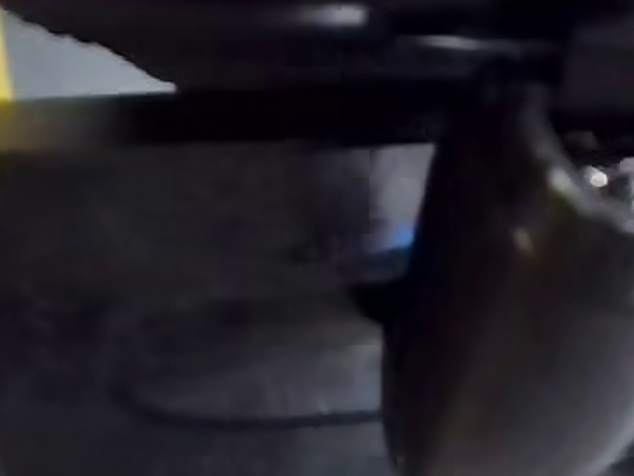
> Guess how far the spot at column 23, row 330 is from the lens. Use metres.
Estimated at 0.109 metres.
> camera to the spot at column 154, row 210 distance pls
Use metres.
I'd estimate 0.096 metres.
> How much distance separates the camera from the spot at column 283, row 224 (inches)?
Close to 3.9 inches.
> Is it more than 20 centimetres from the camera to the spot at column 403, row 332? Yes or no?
No
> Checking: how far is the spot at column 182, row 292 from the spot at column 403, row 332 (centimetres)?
The distance is about 4.9 centimetres.
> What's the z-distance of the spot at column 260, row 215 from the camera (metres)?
Roughly 0.099 metres.
